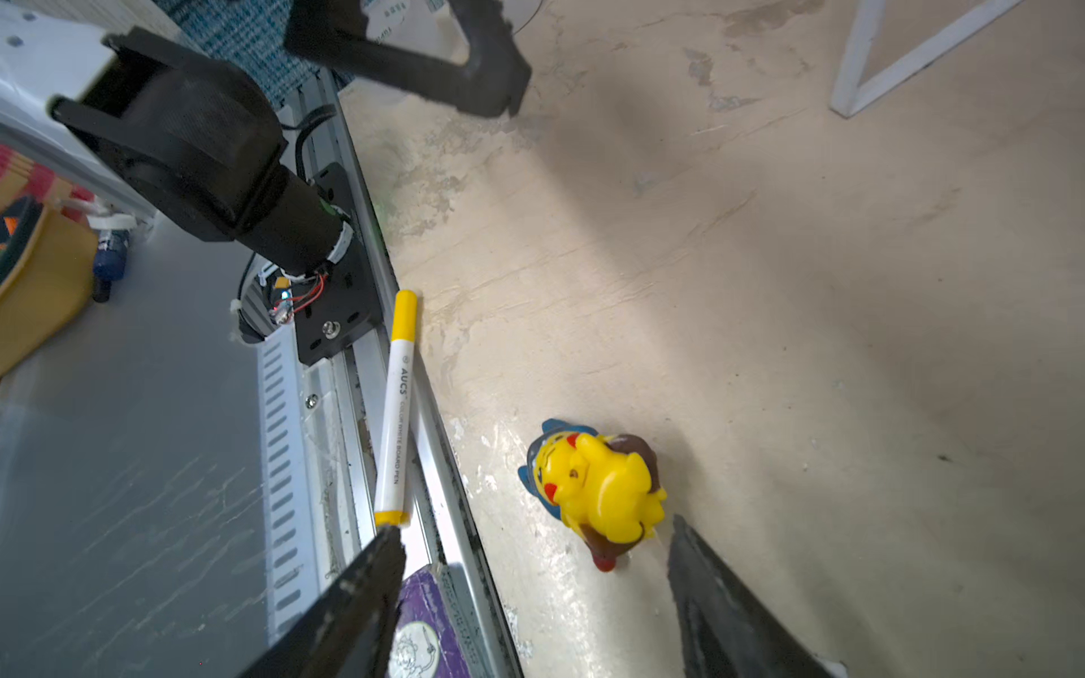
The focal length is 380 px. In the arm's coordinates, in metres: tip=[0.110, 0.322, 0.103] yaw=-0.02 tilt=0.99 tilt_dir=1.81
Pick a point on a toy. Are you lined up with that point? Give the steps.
Toy: at (598, 488)
Where the gripper would land if lowered vertically: (585, 548)
Error right in the image ≈ 0.008 m
Error up in the image ≈ 0.018 m
Image right, in the arm's axes = (cos(yaw), sin(yaw)) = (cos(-0.02), sin(-0.02)) = (1.000, -0.020)
Image up, in the arm's axes = (-sin(yaw), cos(yaw)) = (0.020, 1.000)
Move = error right · image right + error up · image up = 0.008 · (1.000, -0.020) + 0.018 · (0.020, 1.000) = (0.008, 0.018) m
Target = tip + move = (0.110, 0.322) + (0.008, 0.018) = (0.118, 0.340) m
Distance to move = √(0.008² + 0.018²) = 0.01970 m
Lined up (within 0.02 m)? 0.01970 < 0.02, so yes
